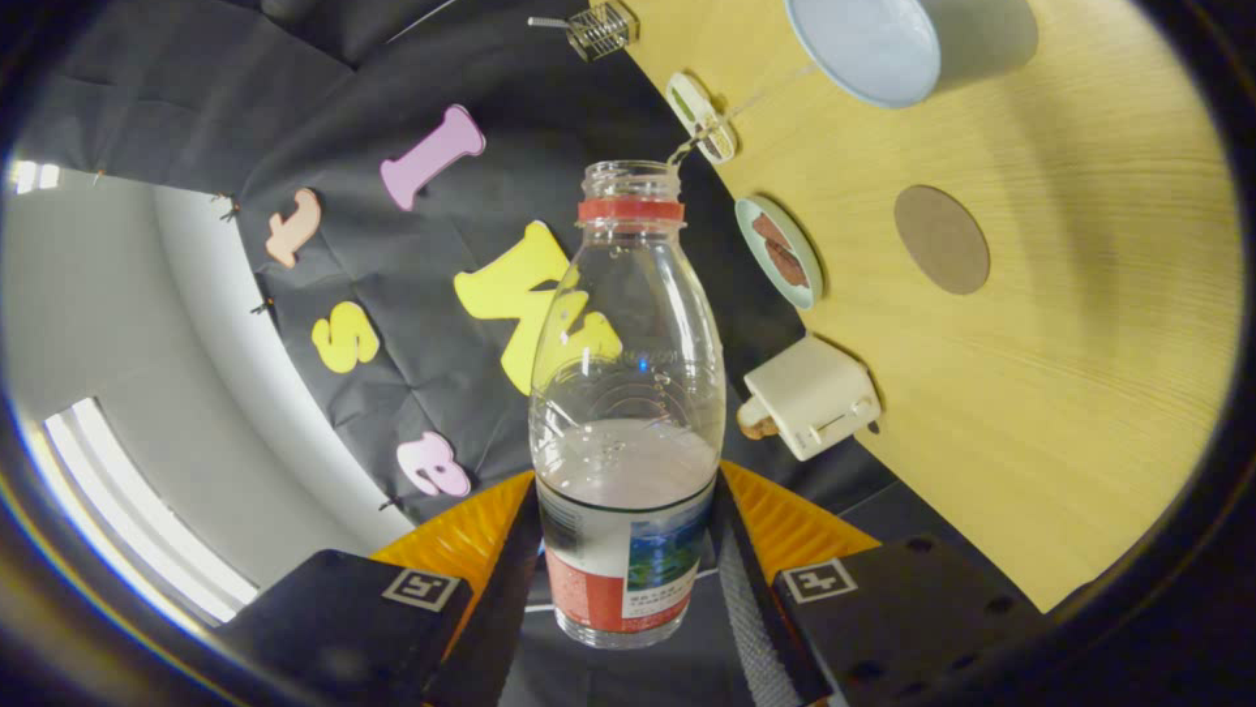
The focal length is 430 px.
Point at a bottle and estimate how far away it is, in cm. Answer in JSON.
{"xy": [628, 364], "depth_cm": 10.0}
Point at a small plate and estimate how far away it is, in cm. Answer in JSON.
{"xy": [755, 208], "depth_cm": 59.3}
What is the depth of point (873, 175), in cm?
29.7
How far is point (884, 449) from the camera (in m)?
0.60
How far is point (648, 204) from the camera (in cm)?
10.4
